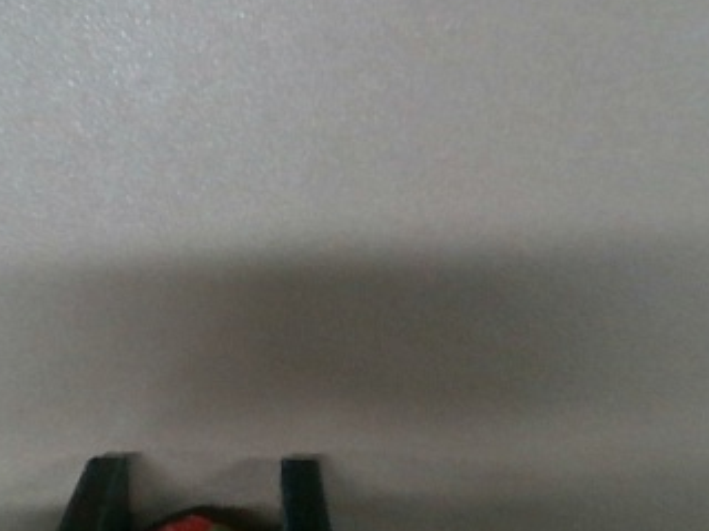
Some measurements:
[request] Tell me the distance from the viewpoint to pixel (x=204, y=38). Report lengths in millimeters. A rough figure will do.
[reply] 150 mm.
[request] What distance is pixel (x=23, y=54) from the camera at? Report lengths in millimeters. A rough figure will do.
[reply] 147 mm.
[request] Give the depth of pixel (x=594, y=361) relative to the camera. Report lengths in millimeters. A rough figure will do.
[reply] 165 mm.
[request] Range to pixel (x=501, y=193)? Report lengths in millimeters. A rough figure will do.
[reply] 160 mm.
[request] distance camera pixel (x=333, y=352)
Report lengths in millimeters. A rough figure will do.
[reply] 159 mm.
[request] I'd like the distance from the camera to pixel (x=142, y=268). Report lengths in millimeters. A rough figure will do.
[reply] 154 mm.
